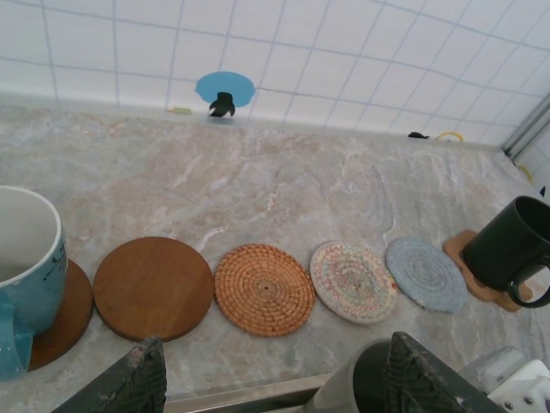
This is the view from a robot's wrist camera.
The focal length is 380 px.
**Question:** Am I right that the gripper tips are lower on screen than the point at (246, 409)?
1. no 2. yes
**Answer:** 1

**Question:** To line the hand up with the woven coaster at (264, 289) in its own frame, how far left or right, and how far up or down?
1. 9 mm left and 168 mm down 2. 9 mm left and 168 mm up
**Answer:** 1

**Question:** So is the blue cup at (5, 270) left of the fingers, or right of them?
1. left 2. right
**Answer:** 1

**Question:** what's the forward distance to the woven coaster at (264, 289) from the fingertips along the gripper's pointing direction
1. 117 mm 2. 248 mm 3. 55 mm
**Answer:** 2

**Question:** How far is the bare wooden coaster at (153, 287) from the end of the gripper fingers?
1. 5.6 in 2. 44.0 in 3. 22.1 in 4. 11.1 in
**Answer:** 4

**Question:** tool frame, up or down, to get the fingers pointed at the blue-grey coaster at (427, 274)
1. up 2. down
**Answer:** 2

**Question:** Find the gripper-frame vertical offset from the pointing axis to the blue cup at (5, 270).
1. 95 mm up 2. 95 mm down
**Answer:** 2

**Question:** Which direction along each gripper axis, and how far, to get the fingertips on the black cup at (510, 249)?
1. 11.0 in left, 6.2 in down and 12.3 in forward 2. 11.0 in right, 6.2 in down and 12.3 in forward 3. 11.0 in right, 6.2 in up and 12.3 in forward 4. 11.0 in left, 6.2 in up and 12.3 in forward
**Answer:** 2

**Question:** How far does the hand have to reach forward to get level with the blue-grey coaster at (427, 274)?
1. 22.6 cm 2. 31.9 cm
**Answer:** 2

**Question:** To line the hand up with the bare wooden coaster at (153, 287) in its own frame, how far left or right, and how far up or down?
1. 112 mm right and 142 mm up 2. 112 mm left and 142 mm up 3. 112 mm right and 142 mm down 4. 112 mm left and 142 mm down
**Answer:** 4

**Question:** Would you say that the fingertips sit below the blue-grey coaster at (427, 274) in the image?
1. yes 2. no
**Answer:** 1

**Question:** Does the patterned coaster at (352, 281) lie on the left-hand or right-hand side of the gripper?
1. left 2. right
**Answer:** 2

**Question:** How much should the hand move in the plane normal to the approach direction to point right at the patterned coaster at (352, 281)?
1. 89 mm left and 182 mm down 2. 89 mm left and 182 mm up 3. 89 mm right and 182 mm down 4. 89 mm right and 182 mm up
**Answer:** 3

